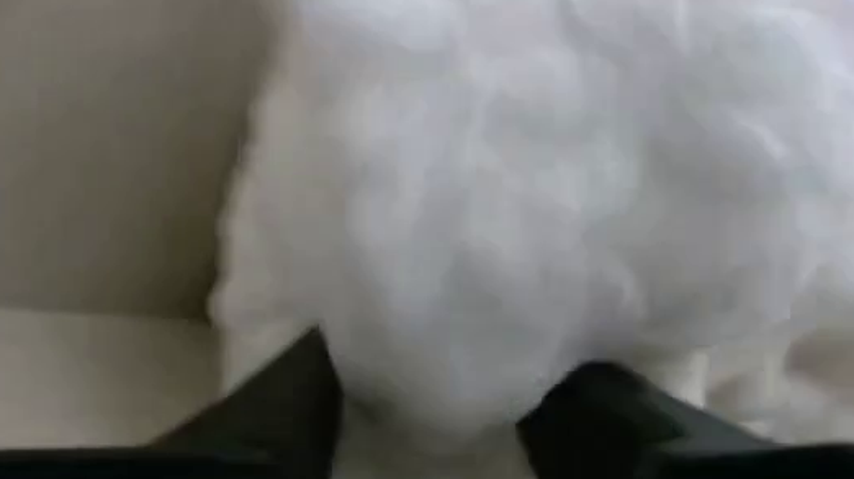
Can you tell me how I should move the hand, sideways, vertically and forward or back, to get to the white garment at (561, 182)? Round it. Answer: right 0.02 metres, up 0.04 metres, back 0.02 metres
